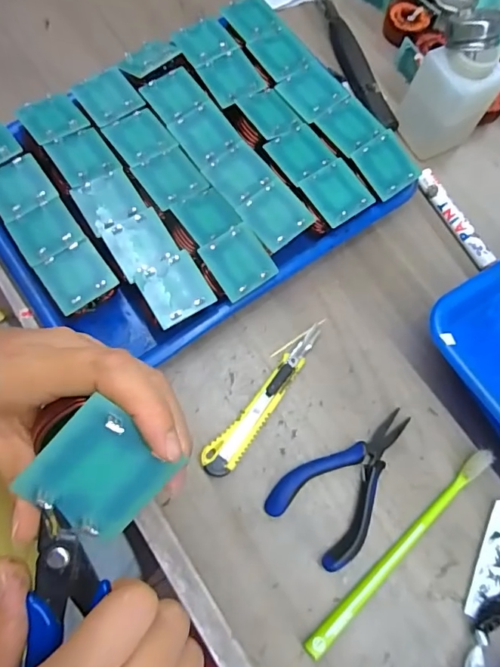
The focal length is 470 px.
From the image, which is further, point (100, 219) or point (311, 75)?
point (311, 75)

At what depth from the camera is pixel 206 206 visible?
365 millimetres

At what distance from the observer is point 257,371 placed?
1.242ft

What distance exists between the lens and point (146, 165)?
36.7 cm

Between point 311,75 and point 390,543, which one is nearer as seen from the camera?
point 390,543

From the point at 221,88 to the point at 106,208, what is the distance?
0.152 metres

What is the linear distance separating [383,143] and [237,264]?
164 millimetres

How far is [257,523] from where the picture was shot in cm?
34.6

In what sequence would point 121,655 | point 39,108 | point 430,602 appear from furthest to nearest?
point 39,108, point 430,602, point 121,655

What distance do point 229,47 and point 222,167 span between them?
0.388ft

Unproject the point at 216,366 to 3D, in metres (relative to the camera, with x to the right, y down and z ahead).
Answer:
(-0.027, 0.027, 0.377)

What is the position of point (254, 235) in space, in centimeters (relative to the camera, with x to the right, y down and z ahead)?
(0.3, -7.5, 35.6)

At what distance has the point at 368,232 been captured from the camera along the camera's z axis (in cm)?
42.1

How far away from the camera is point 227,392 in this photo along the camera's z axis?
0.370 metres

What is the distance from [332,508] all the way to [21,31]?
21.05 inches

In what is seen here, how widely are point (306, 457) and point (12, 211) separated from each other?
0.291m

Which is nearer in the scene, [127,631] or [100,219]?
[127,631]

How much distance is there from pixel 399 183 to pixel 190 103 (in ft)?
0.604

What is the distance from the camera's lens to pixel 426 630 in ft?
1.097

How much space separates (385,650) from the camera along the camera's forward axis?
0.328 meters

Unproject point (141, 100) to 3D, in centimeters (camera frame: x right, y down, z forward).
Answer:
(-9.2, -19.7, 39.1)

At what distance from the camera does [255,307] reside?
392 mm

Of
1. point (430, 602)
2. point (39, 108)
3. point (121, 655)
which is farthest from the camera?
point (39, 108)
